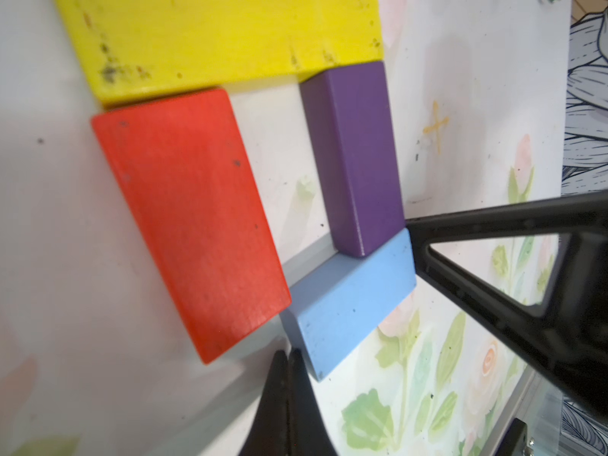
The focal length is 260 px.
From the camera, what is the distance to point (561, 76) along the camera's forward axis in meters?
0.260

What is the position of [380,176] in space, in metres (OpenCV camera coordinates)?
(0.028, -0.018, 0.096)

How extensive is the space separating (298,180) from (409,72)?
8.0cm

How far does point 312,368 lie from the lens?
0.294 feet

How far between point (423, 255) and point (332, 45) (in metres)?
0.085

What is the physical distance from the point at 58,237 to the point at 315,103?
7.8cm

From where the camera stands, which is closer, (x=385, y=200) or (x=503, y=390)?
(x=385, y=200)

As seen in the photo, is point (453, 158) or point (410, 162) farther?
point (453, 158)

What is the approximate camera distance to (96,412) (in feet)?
0.215

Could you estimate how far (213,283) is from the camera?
0.063 m

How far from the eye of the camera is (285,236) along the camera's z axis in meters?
0.094

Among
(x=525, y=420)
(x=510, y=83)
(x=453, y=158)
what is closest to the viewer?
(x=453, y=158)

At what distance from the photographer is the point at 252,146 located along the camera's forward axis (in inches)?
3.17

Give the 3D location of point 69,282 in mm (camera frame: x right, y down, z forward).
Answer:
(-56, 12, 58)

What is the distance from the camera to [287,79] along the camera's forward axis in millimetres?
79

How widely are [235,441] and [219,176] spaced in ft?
0.298

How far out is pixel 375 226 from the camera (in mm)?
98

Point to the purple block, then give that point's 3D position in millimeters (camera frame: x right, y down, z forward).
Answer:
[356,157], at (18, -23, 88)
